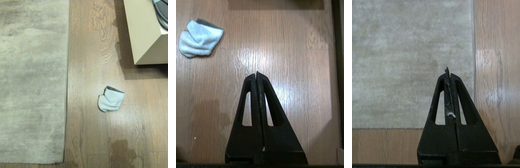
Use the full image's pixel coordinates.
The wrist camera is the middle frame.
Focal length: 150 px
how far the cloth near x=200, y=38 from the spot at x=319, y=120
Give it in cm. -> 60.2 cm
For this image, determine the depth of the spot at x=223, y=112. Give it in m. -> 0.613 m
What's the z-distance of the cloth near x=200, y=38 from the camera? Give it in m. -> 0.589 m
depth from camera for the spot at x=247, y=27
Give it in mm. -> 666 mm
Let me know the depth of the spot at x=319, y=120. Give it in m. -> 0.658 m
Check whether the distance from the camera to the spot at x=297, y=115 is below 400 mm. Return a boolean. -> false
